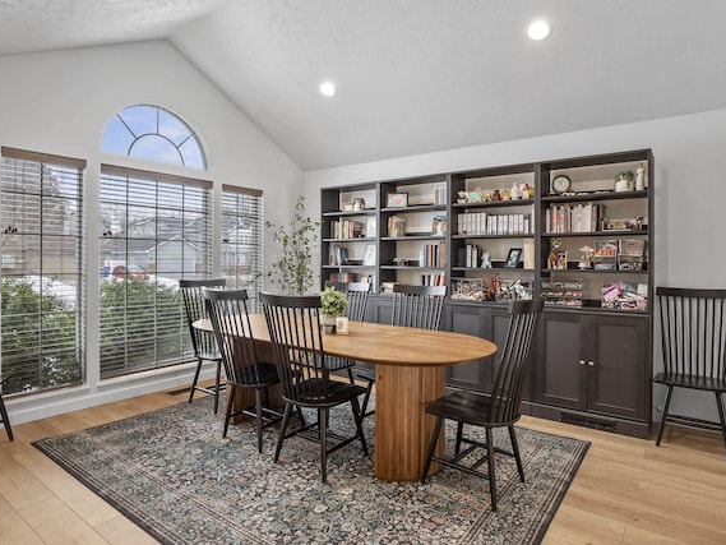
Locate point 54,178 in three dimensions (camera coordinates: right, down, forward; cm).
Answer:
(-253, -77, 369)

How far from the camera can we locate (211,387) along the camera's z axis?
4523mm

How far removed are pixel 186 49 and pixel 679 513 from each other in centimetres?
518

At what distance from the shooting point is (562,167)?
4.07m

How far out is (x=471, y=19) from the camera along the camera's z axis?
3.31 metres

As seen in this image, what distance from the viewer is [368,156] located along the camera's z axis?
5.28 metres

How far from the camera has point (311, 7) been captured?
11.7 feet

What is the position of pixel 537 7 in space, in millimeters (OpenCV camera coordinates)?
(1163, -1771, 3108)

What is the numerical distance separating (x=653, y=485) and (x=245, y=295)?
105 inches

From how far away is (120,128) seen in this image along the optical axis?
13.5 feet

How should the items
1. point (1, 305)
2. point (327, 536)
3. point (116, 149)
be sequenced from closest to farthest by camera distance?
1. point (327, 536)
2. point (1, 305)
3. point (116, 149)

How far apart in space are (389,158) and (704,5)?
2.95m

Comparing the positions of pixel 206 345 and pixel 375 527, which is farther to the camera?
pixel 206 345

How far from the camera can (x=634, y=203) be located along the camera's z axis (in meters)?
3.81

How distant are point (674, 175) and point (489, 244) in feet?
5.12

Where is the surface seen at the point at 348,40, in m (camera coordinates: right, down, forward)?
(-0.12, -1.92, 3.81)

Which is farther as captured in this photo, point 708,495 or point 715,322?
point 715,322

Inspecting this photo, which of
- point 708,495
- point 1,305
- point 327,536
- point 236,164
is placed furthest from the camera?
point 236,164

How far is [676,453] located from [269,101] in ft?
15.2

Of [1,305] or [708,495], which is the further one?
[1,305]

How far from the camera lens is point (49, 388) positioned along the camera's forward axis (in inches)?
145

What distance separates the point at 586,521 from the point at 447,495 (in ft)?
2.19

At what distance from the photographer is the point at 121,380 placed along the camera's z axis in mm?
4087
